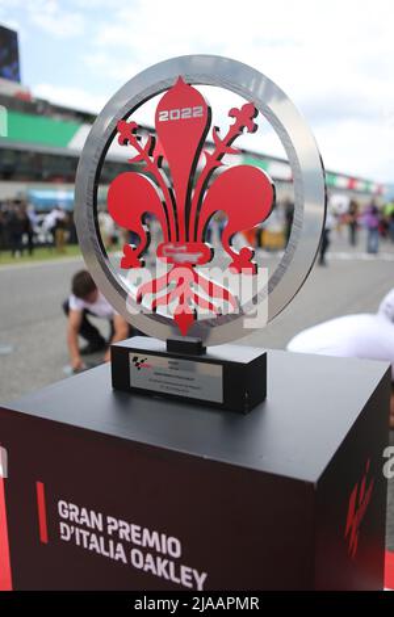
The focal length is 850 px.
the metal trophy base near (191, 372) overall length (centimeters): 18
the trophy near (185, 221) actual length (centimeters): 41
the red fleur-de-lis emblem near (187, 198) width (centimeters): 20
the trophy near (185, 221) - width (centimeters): 29
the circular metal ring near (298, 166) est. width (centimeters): 33
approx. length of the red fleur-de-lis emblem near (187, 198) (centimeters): 30
